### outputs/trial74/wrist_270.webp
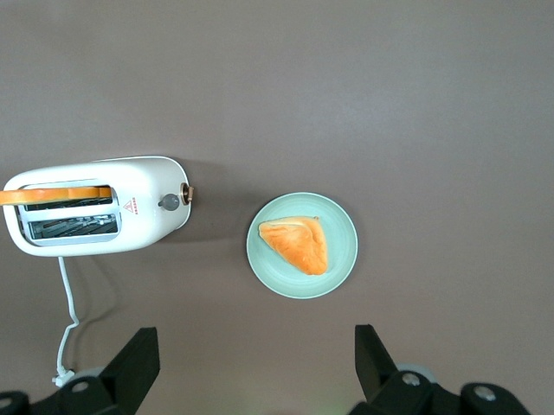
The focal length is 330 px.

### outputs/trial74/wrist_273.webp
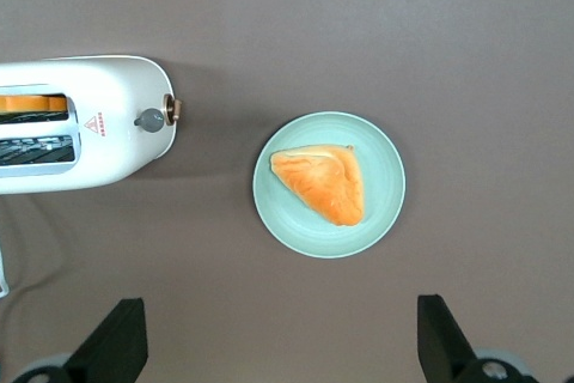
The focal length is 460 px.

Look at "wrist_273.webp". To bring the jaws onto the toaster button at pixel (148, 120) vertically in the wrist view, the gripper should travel 27 millimeters up.
